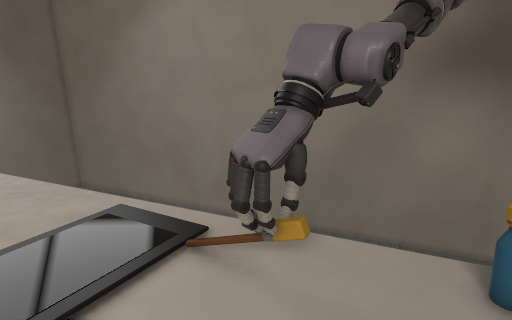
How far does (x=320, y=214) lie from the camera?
7.201 ft

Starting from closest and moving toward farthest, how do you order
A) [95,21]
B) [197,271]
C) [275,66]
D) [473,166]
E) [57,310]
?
[57,310], [197,271], [473,166], [275,66], [95,21]

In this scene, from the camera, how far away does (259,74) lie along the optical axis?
2160 millimetres

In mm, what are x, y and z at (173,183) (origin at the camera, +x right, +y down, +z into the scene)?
(-649, 185, 2723)

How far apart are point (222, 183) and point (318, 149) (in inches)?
30.49

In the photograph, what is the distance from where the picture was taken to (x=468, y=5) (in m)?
1.592

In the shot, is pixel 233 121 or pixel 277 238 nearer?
pixel 277 238

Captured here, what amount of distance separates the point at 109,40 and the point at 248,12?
4.044 feet

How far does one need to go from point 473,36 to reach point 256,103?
3.924 ft

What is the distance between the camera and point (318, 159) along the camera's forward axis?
2113mm

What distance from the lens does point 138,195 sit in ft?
9.666

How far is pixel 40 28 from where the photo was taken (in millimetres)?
2819

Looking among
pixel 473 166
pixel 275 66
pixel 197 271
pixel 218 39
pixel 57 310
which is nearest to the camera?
pixel 57 310

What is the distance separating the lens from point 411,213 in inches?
76.10

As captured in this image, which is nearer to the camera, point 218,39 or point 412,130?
point 412,130

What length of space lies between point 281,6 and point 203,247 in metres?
1.799

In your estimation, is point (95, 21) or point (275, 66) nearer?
point (275, 66)

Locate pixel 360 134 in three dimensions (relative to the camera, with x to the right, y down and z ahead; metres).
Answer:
(0.591, -0.144, 1.959)

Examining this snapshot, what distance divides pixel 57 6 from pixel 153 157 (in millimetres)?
1494

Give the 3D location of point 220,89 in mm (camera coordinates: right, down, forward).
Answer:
(-238, -472, 2317)

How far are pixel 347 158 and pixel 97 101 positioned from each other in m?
2.116

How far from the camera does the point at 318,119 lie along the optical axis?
2052 mm

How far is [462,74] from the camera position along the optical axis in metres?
1.667
